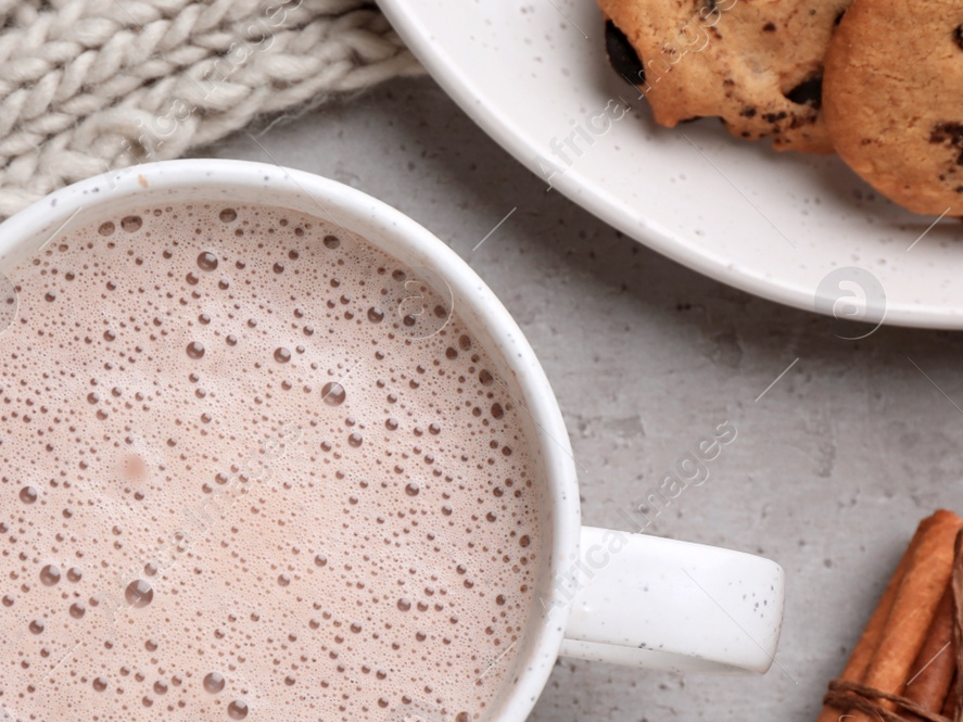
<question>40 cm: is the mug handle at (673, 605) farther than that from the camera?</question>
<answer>No.</answer>
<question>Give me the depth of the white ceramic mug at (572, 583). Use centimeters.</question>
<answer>Around 24.7 cm.</answer>
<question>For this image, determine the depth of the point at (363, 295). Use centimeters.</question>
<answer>Around 25.3 cm.</answer>
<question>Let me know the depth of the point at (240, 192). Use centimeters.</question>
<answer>Around 24.9 cm.</answer>
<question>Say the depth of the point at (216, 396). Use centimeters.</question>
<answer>Around 25.1 cm.</answer>
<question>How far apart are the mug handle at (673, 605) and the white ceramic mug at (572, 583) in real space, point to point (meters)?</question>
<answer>Around 0.016 m.</answer>
